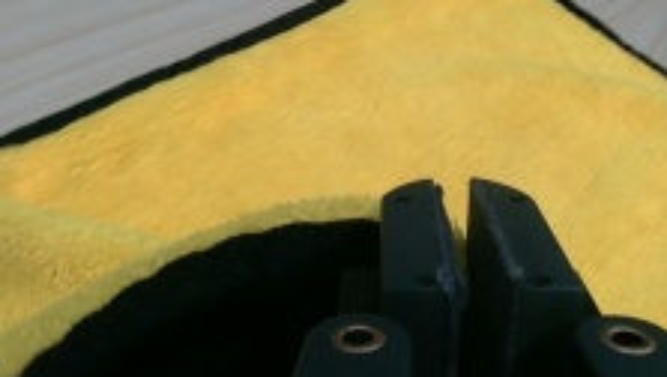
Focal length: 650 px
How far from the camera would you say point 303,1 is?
roughly 278 millimetres

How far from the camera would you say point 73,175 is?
roughly 196 millimetres

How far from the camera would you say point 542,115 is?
roughly 262 millimetres

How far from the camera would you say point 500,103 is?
roughly 261 millimetres

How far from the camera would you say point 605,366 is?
roughly 65 millimetres

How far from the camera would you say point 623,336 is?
roughly 71 millimetres

